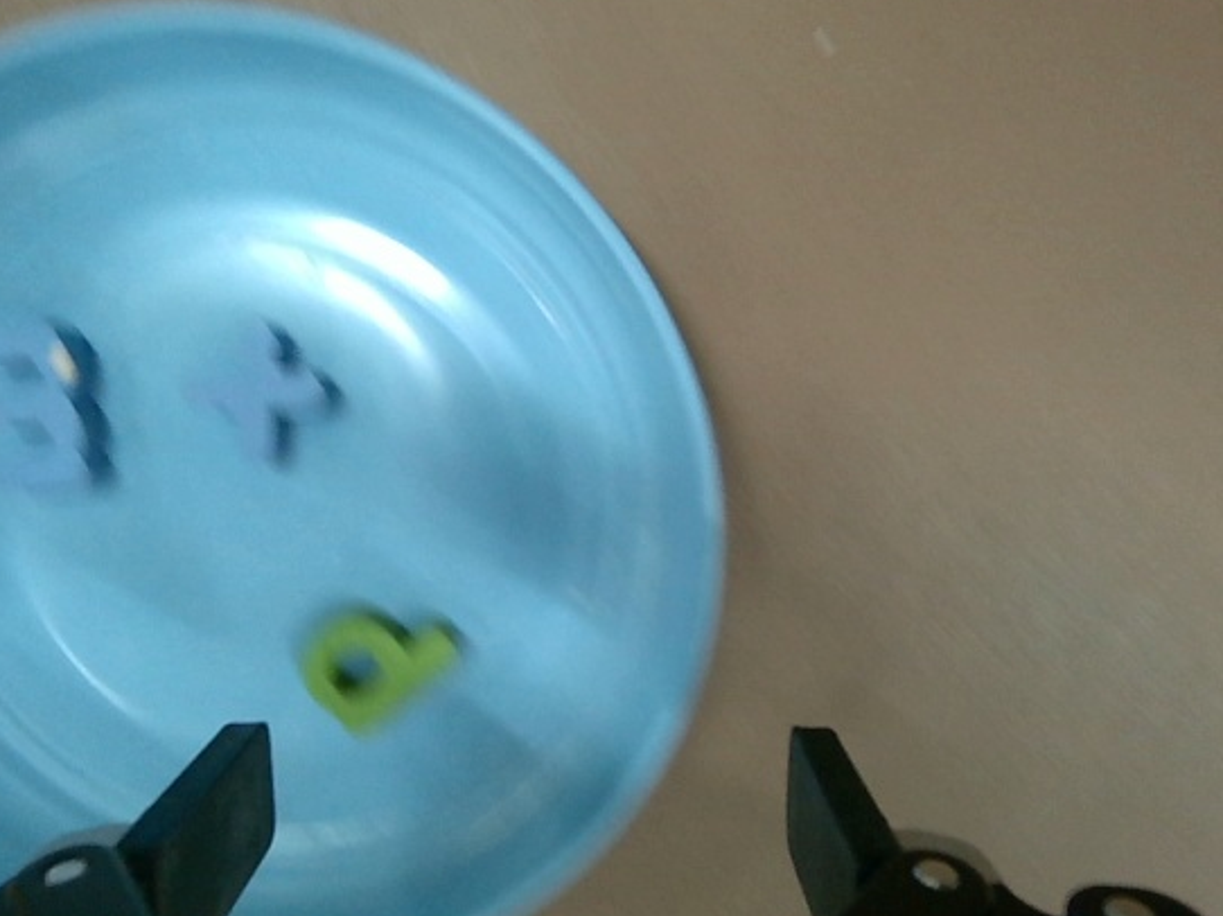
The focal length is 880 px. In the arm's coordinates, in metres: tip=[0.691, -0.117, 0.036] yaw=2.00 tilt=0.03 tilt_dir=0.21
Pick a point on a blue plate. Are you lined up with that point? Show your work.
Blue plate: pixel (623, 346)
Where the gripper would land: (539, 710)
Error right in the picture ≈ 0.020 m
Error up in the picture ≈ 0.080 m
Picture right, in the arm's axes = (cos(yaw), sin(yaw)) = (cos(2.00), sin(2.00)) = (-0.416, 0.909)
Picture up, in the arm's axes = (-sin(yaw), cos(yaw)) = (-0.909, -0.416)
Move = error right × picture right + error up × picture up = 0.020 × (-0.416, 0.909) + 0.080 × (-0.909, -0.416) = (-0.081, -0.015) m
Goal = tip + move = (0.691, -0.117) + (-0.081, -0.015) = (0.610, -0.132) m
Distance to move = √((-0.081)² + (-0.015)²) = 0.082 m
Lined up (within 0.02 m)? 0.082 ≥ 0.02, so no
